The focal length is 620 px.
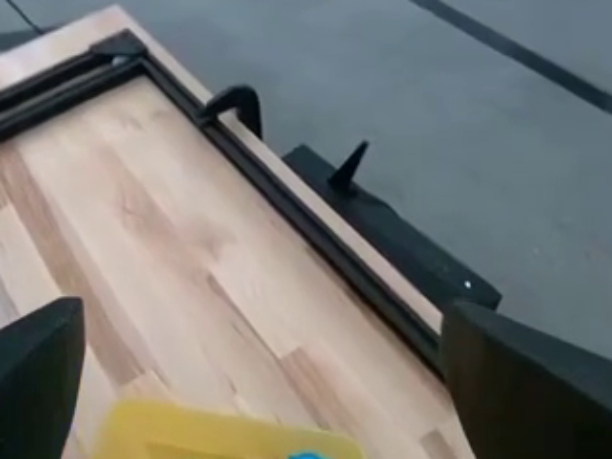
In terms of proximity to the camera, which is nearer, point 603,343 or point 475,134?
point 603,343

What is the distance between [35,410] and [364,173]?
5.877ft

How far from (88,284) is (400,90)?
1646mm

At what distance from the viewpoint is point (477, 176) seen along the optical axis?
1.835m

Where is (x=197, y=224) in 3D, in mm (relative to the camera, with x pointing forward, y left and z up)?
(635, 112, 5)

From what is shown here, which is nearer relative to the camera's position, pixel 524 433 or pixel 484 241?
pixel 524 433

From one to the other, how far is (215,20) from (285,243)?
1.946m

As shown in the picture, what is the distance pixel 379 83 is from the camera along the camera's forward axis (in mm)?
2095

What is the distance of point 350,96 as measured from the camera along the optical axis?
205.7 cm

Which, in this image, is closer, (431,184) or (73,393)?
(73,393)

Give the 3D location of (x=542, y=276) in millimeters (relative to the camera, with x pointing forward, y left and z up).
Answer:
(1628, -565, -113)

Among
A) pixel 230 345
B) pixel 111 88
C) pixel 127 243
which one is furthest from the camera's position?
pixel 111 88

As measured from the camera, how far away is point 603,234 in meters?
1.707

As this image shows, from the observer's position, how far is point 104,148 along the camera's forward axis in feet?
2.313

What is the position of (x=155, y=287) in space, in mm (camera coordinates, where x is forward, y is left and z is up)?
(586, 144, -56)

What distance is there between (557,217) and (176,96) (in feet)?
4.229

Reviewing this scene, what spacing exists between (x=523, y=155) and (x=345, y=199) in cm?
96.6

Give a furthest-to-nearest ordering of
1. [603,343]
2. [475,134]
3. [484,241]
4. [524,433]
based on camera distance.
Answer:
[475,134] > [484,241] > [603,343] > [524,433]

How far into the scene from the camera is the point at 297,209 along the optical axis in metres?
0.632

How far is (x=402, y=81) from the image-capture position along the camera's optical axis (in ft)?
6.887

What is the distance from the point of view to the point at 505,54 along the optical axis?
85.42 inches

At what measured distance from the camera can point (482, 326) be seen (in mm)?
99

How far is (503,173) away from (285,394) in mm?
1465
